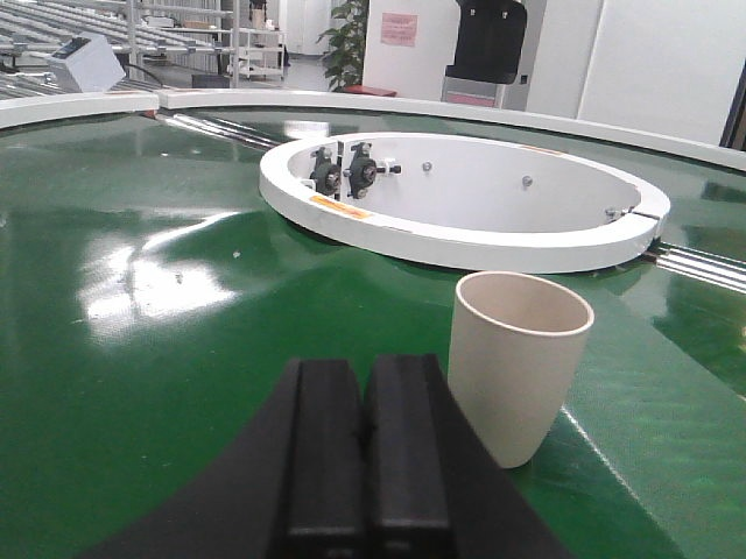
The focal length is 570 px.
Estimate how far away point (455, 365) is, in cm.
33.9
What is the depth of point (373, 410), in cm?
9.9
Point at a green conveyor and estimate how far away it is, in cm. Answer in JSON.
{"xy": [176, 292], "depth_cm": 50.9}
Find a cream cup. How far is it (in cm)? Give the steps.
Pixel: (519, 367)
Opposite edges: (450, 347), (567, 389)
Span in pixels = √((567 - 450)² + (389 - 347)²) = 124 px
True span ≈ 6.9 cm
Depth = focal length · true span / span in pixels = 570 · 6.9 / 124 = 31.7 cm
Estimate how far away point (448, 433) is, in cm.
9.4
